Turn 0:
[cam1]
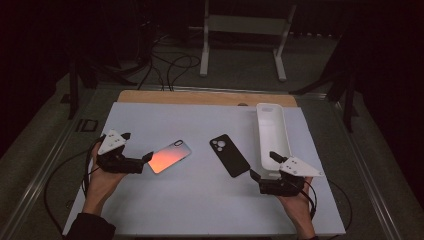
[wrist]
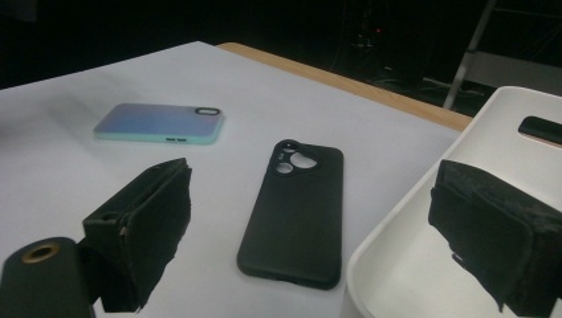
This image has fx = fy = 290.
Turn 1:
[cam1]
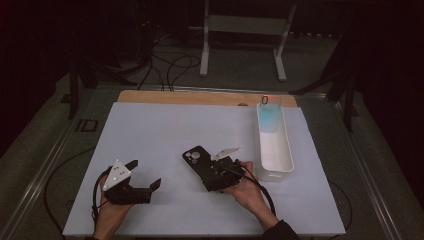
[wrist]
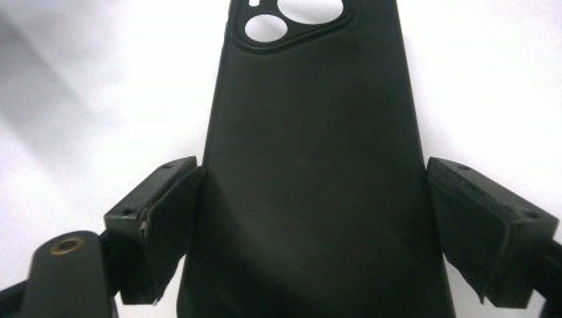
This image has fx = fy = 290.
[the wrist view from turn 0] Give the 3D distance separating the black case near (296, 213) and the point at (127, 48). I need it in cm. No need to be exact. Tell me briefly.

They're about 117 cm apart.

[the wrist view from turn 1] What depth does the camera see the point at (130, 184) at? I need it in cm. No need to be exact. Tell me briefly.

It's about 15 cm away.

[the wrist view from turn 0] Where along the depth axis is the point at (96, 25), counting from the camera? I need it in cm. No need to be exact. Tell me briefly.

Estimated at 100 cm.

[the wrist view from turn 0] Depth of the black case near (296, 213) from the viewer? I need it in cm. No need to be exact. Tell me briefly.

About 25 cm.

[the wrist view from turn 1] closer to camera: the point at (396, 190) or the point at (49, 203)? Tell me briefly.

It looks like the point at (396, 190) is nearer.

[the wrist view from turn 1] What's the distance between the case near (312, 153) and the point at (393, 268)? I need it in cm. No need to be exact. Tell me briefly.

Close to 4 cm.

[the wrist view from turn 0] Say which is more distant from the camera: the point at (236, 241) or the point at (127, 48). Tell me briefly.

The point at (127, 48), it's more distant.

